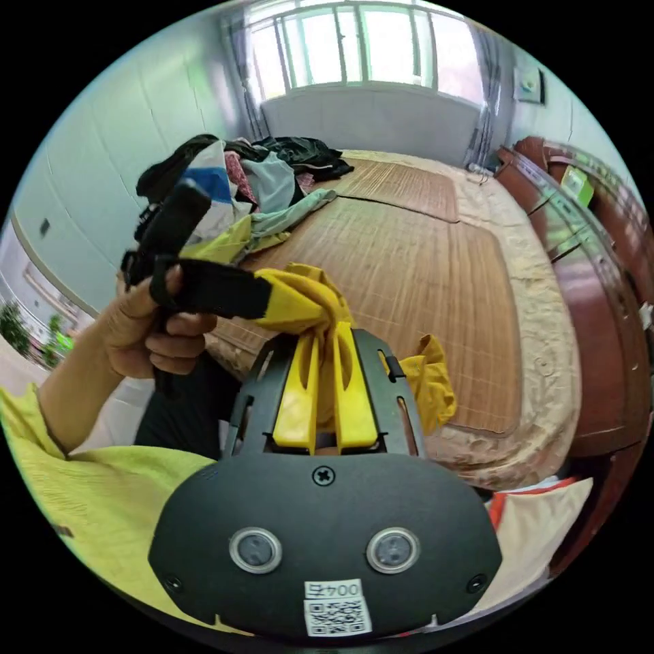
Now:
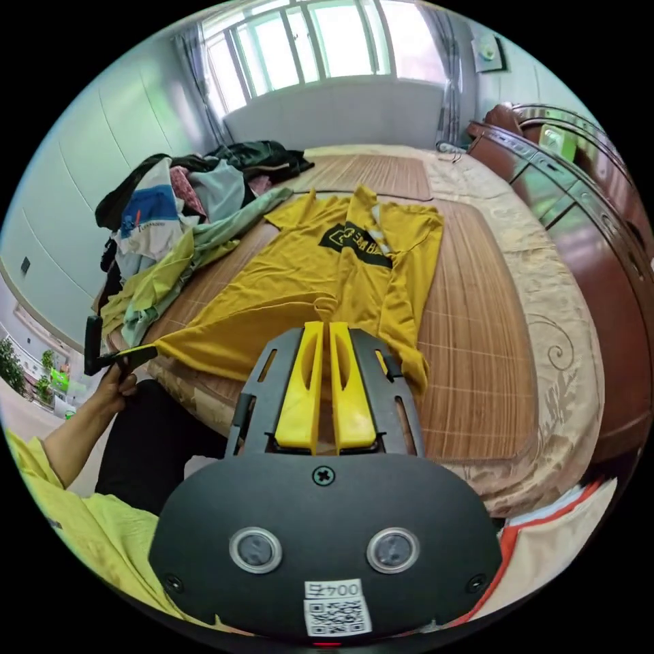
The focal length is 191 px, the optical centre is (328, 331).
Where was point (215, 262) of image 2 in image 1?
[267, 250]
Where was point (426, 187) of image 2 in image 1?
[454, 208]
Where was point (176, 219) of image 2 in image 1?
[229, 203]
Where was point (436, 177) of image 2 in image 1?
[463, 199]
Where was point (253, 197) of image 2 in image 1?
[302, 194]
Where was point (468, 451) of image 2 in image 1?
[468, 420]
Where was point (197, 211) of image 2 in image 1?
[249, 198]
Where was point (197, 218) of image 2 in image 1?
[250, 205]
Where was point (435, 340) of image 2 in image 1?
[450, 339]
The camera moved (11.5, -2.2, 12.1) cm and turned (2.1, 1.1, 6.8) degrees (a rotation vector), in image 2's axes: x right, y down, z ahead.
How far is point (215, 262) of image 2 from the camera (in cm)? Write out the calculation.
Match in image 1: (267, 250)
Lens distortion: too large to triangulate
Depth ≈ 61.0 cm
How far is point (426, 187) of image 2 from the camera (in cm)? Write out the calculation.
Match in image 1: (454, 208)
Lens distortion: too large to triangulate
Depth ≈ 68.9 cm
